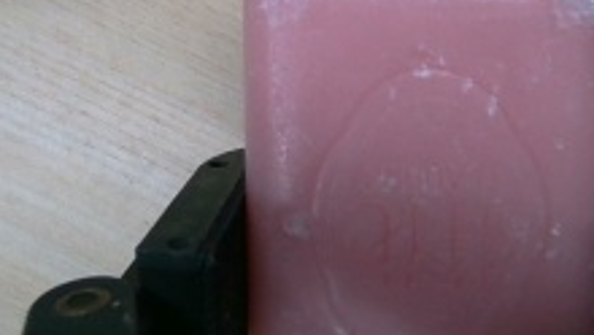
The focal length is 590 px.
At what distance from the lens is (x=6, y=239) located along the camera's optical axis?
0.150 meters

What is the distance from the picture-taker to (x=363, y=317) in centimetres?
7.9

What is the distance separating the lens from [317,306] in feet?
0.263

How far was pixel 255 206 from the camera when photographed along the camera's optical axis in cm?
8.2

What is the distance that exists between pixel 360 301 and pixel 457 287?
0.043 ft

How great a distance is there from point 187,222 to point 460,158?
3.6 cm

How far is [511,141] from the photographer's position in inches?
2.84

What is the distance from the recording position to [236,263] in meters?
0.080

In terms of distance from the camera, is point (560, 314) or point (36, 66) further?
point (36, 66)

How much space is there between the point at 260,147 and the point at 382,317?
0.092 feet

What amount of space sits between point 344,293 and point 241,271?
1.5 cm

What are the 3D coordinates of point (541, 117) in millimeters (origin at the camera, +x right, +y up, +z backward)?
(31, 6, -71)

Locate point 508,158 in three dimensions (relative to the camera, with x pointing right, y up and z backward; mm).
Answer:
(27, 1, -72)

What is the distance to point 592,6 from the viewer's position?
0.224ft

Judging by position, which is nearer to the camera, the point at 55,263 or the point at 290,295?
the point at 290,295

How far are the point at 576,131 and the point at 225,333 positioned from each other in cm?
5.2

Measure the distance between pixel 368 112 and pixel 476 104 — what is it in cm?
1.4

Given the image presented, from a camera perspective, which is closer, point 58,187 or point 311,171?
point 311,171

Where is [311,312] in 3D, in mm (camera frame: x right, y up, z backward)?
(2, -20, -80)

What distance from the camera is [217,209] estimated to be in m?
0.080

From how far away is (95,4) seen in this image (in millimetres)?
137
